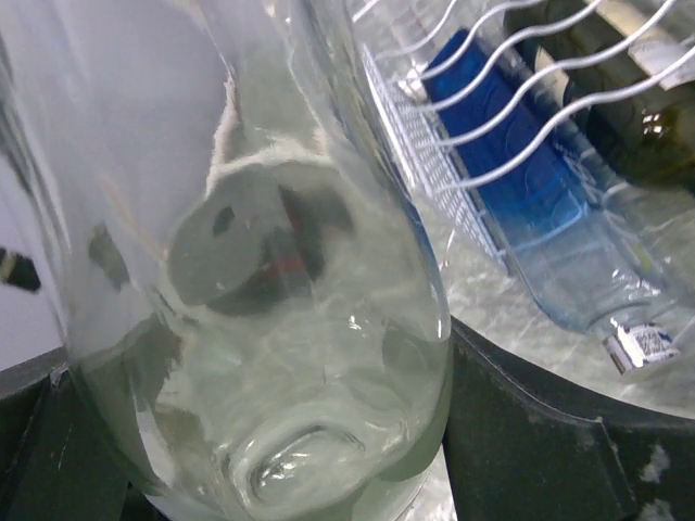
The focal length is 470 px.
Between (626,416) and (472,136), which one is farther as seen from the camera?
(472,136)

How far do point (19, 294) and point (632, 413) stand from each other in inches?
29.37

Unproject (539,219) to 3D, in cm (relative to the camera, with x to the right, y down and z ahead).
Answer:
(12.6, -2.7, 32.1)

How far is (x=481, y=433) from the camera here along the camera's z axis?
101mm

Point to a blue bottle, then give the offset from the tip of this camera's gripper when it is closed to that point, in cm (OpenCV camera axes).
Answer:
[516, 195], offset (13.0, -6.2, 17.8)

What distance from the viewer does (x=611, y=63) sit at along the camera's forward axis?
1.019 ft

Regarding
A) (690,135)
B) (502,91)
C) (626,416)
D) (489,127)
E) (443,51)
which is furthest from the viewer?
(443,51)

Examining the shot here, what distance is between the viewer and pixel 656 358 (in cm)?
25.4

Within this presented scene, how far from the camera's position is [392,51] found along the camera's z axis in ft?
1.35

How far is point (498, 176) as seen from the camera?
323mm

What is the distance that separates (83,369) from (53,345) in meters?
0.70

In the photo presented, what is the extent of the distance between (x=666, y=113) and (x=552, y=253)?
0.10 m

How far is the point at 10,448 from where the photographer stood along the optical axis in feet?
0.23

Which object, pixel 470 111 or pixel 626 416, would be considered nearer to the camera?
pixel 626 416

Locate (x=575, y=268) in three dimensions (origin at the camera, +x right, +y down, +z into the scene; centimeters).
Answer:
(13.4, 0.5, 28.9)

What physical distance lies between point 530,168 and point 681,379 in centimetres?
15.5

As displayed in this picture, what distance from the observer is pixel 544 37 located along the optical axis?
0.35 meters

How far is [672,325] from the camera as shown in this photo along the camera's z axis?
12.18 inches
